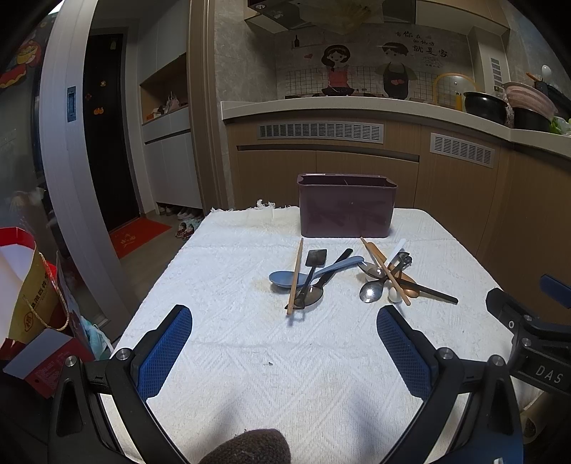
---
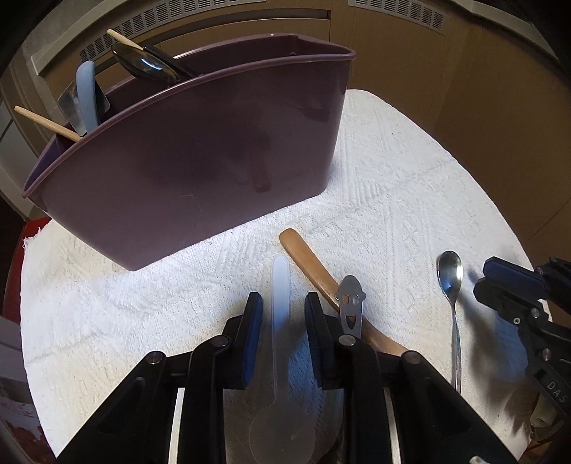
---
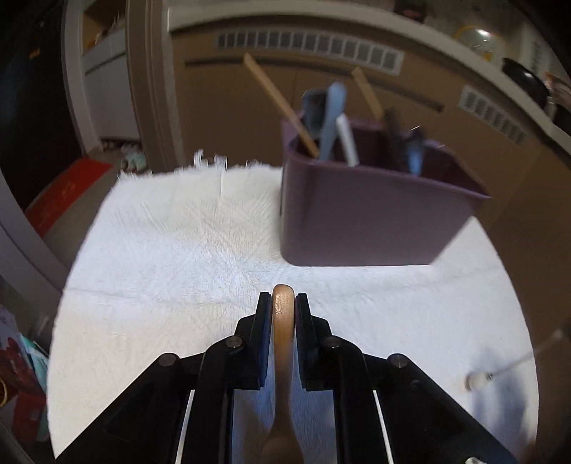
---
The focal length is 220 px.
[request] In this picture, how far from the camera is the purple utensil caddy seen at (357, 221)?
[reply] approx. 154 millimeters
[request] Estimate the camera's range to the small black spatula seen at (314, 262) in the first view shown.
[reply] approx. 350 millimeters
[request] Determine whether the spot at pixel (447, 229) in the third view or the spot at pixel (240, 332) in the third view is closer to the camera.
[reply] the spot at pixel (240, 332) in the third view
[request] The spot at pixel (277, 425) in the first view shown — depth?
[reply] approx. 141 millimeters
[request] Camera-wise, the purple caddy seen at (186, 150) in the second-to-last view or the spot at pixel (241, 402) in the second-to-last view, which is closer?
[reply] the purple caddy seen at (186, 150) in the second-to-last view
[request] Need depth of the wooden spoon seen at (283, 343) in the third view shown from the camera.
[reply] approx. 104 millimeters
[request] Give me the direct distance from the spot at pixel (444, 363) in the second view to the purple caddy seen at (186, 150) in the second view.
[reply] approx. 182 millimeters
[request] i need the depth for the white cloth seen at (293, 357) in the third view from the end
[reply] approx. 207 millimeters
